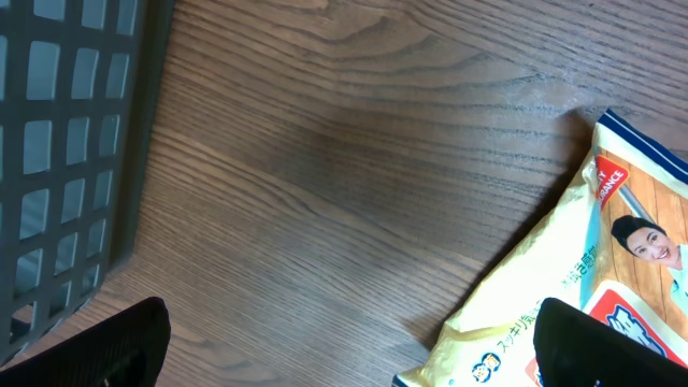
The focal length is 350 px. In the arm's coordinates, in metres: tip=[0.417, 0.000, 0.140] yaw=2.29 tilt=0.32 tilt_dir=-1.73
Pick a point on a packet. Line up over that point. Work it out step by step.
Packet: at (600, 257)
Going straight down, the gripper lands at: (389, 199)
Error right in the image ≈ 0.121 m
Error up in the image ≈ -0.021 m
Image right, in the arm's axes = (cos(yaw), sin(yaw)) = (cos(2.29), sin(2.29)) = (-0.659, 0.752)
Image up, in the arm's axes = (-sin(yaw), cos(yaw)) = (-0.752, -0.659)
Move = error right × image right + error up × image up = 0.121 × (-0.659, 0.752) + (-0.021) × (-0.752, -0.659) = (-0.064, 0.105) m
Goal = tip + move = (0.417, 0.000) + (-0.064, 0.105) = (0.353, 0.105) m
Distance to move = √((-0.064)² + 0.105²) = 0.123 m
Lined up already (within 0.02 m)? 0.123 ≥ 0.02, so no
